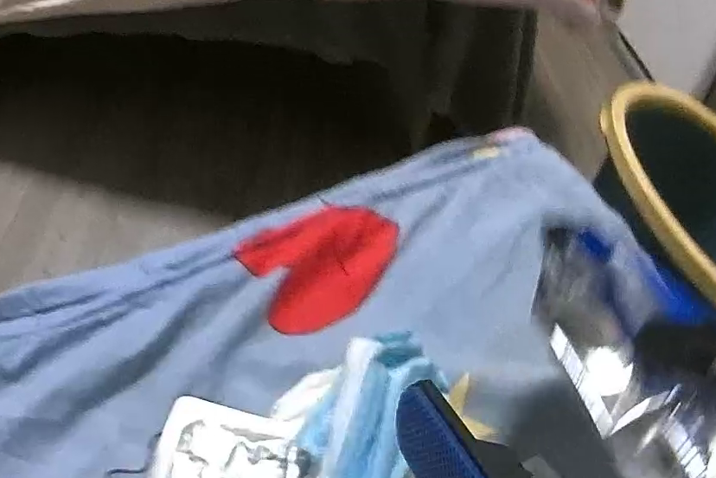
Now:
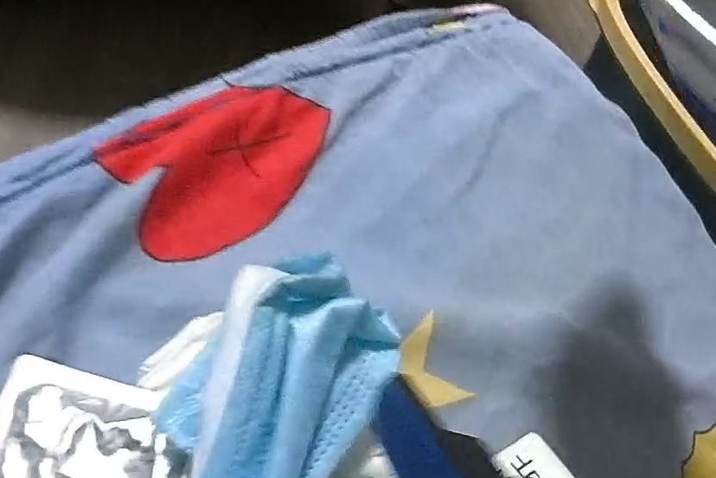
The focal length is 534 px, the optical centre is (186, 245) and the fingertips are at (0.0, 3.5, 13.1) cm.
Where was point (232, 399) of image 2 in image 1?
[353, 419]
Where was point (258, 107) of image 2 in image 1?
[349, 223]
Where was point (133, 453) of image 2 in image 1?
[272, 462]
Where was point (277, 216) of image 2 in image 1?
[361, 303]
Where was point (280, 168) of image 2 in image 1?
[364, 268]
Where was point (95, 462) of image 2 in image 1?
[246, 469]
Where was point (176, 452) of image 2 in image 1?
[305, 460]
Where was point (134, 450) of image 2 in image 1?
[273, 460]
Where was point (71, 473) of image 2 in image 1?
[230, 477]
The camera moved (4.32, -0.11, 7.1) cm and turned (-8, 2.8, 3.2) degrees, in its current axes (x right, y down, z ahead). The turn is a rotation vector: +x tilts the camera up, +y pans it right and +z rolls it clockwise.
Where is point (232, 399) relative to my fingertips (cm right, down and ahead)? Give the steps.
Same point in image 1: (353, 419)
Lens distortion: too large to triangulate
Depth by eye ~ 11.5 cm
Right of the camera = (x - centre x) * depth / focal length = (232 - 186) * 11.5 / 534 = 1.0 cm
Down from the camera = (y - centre y) * depth / focal length = (399 - 245) * 11.5 / 534 = 3.3 cm
From the fingertips = (right, down, depth) - fingertips = (1.0, 3.3, 11.5) - (0.0, 3.5, 13.1) = (1.0, -0.2, -1.6) cm
Between the fingers? yes
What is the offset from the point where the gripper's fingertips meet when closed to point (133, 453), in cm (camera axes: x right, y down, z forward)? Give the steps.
Same point in image 1: (272, 462)
Lens distortion: too large to triangulate
Depth by eye ~ 14.0 cm
Right of the camera ~ -1.5 cm
Down from the camera ~ 5.8 cm
From the fingertips = (right, down, depth) - fingertips = (-1.5, 5.8, 14.0) - (0.0, 3.5, 13.1) = (-1.5, 2.3, 0.9) cm
Between the fingers? no
